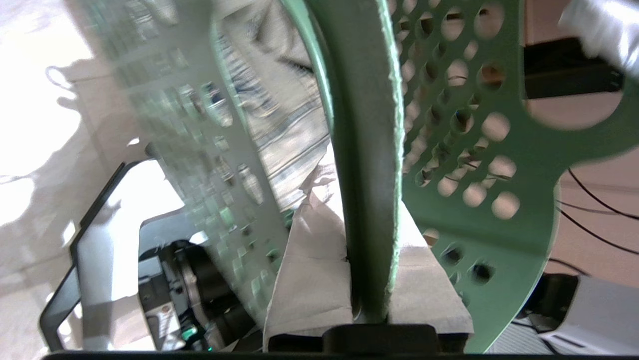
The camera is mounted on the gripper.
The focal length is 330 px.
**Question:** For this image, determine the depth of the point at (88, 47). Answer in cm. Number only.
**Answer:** 69.2

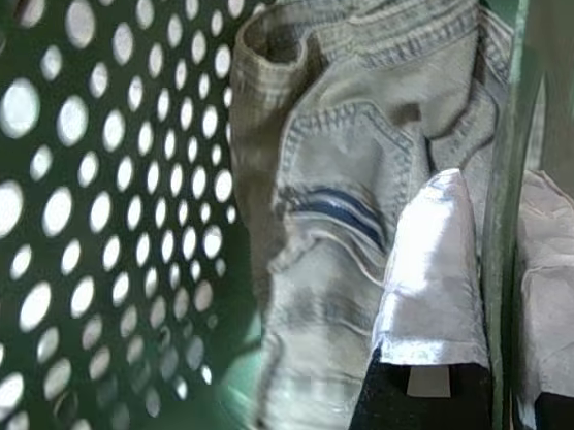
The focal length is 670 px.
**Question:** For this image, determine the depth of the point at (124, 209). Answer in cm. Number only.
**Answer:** 29.6

